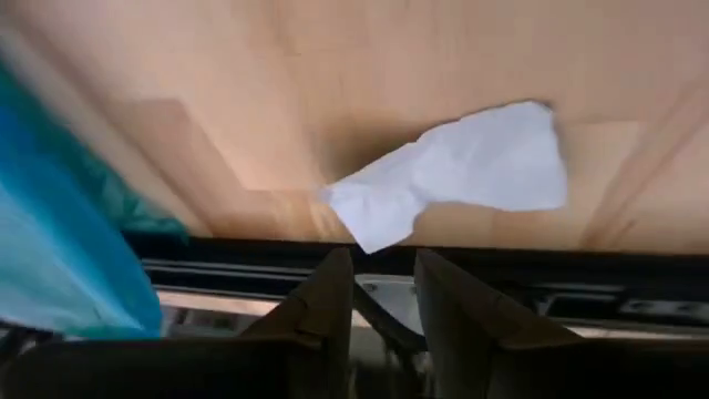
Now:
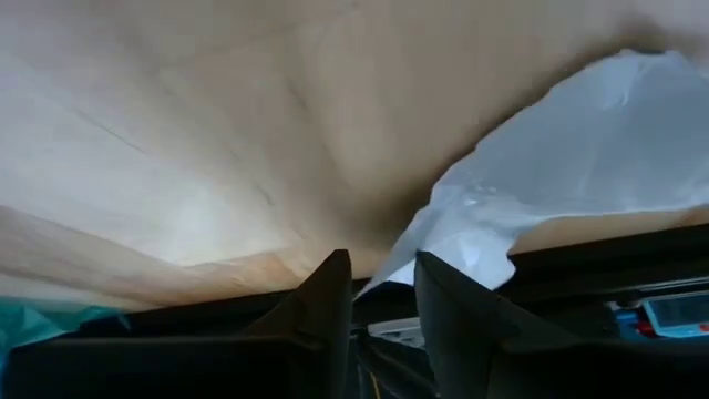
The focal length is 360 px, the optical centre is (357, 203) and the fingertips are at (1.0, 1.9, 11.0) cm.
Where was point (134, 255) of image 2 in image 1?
[224, 170]
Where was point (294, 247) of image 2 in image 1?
[317, 192]
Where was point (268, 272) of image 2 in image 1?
[296, 214]
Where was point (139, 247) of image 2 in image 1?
[231, 162]
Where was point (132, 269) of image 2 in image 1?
[215, 184]
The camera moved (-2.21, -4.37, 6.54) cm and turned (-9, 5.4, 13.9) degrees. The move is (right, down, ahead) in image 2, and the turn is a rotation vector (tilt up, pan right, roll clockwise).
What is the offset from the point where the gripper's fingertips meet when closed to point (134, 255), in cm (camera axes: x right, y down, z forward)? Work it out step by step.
Match in image 1: (224, 170)
Lens distortion: small
Corrected for the turn = (224, 170) rotated by (9, -5.4, -13.9) degrees = (170, 149)
Shift in y = 149 - 255 = -106 px
Pixels from centre = 149 - 203 = -54 px
Depth = (focal length * move down - pixels from centre * move ahead) / shift = (360 * (-4.37) - (-54) * 6.54) / (-106) = (-1573.2 - (-353.16)) / (-106) = -1220.04 / (-106) = 11.5 cm
Right of the camera = (x - centre x) * depth / focal length = (134 - 357) * 11.5 / 360 = -7.1 cm
Down from the camera = (y - centre y) * depth / focal length = (255 - 203) * 11.5 / 360 = 1.7 cm
From the fingertips = (right, down, depth) - fingertips = (-7.1, 1.7, 11.5) - (1.0, 1.9, 11.0) = (-8.1, -0.2, 0.5) cm
Between the fingers? no
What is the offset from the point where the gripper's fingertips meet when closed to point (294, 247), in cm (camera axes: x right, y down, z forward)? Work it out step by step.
Match in image 1: (317, 192)
Lens distortion: small
Corrected for the turn = (317, 192) rotated by (9, -5.4, -13.9) degrees = (273, 149)
Shift in y = 149 - 247 = -98 px
Pixels from centre = 149 - 203 = -54 px
Depth = (focal length * move down - pixels from centre * move ahead) / shift = (360 * (-4.37) - (-54) * 6.54) / (-98) = (-1573.2 - (-353.16)) / (-98) = -1220.04 / (-98) = 12.4 cm
Right of the camera = (x - centre x) * depth / focal length = (294 - 357) * 12.4 / 360 = -2.2 cm
Down from the camera = (y - centre y) * depth / focal length = (247 - 203) * 12.4 / 360 = 1.5 cm
From the fingertips = (right, down, depth) - fingertips = (-2.2, 1.5, 12.4) - (1.0, 1.9, 11.0) = (-3.2, -0.4, 1.4) cm
Between the fingers? maybe
